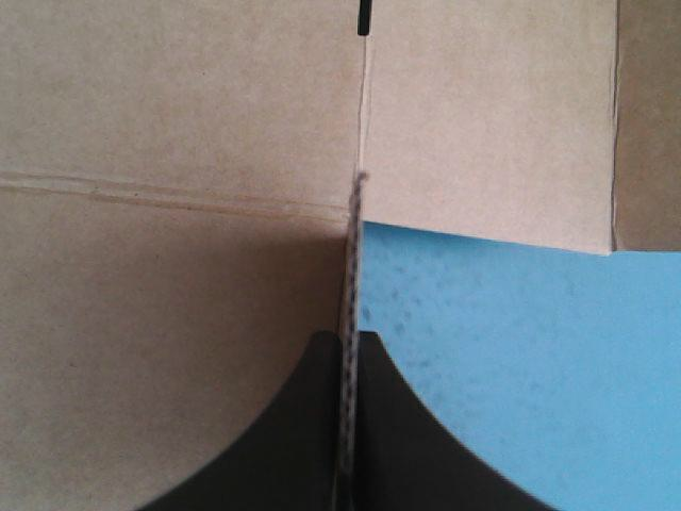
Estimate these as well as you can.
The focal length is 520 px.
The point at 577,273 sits 247 millimeters from the camera.
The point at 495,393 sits 235 millimeters from the camera.
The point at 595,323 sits 250 millimeters from the camera.
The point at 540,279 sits 241 millimeters from the camera.
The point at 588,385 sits 249 millimeters from the camera.
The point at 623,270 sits 254 millimeters from the camera.
